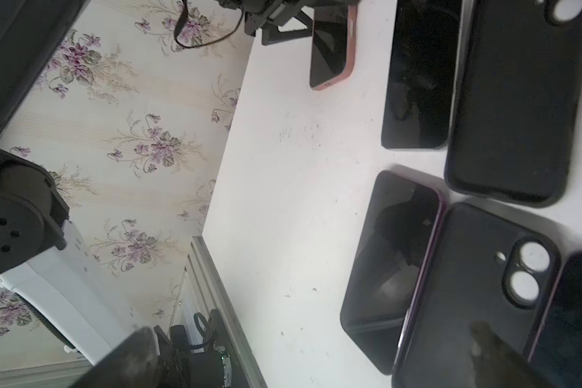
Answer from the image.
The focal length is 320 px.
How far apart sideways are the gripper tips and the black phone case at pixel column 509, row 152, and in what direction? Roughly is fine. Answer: 13 cm right
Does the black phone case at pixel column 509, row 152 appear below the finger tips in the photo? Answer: no
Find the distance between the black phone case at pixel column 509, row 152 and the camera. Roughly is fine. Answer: 21 cm
